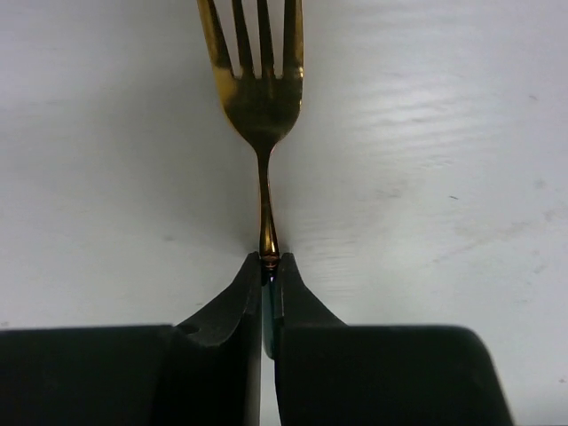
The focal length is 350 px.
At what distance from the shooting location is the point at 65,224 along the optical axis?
0.466 ft

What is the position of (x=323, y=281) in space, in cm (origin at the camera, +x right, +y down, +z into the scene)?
(1.8, 3.2, 16.7)

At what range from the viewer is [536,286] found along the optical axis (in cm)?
17.0

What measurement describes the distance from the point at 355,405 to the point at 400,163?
106 millimetres

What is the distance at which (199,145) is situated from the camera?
0.118 metres

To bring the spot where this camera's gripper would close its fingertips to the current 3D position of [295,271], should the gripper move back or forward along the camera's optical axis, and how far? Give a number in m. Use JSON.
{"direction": "back", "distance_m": 0.030}

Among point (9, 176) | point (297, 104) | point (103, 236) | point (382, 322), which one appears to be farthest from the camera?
point (382, 322)

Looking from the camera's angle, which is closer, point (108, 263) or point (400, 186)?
point (400, 186)

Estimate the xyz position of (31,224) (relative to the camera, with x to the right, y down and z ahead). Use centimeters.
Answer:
(-10.4, 0.4, 14.2)

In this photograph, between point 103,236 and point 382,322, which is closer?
point 103,236

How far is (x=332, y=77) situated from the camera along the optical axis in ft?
0.339

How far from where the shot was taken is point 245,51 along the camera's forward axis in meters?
0.096

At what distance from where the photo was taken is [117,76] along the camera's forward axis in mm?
103

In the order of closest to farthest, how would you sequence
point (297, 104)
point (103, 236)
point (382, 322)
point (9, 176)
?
point (297, 104)
point (9, 176)
point (103, 236)
point (382, 322)

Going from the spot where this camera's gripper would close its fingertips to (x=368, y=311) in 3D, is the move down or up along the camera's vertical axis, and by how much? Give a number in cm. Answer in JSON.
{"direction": "down", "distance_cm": 3.2}

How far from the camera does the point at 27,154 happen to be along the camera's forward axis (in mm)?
120

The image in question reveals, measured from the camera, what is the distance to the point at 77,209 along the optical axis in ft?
0.449

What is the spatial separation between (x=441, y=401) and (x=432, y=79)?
0.323 ft

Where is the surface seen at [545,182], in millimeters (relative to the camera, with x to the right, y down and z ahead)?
(96, -12, 129)

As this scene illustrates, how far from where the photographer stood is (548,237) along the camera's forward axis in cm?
14.8

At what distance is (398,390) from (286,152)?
98 mm

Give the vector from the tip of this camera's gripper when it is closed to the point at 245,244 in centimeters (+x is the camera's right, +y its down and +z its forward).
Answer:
(-1.2, -0.7, 0.1)

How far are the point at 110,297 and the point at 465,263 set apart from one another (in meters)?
0.172

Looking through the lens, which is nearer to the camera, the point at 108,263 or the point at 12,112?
the point at 12,112

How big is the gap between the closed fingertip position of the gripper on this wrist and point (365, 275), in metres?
0.046

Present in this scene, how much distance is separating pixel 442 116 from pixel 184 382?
10.8cm
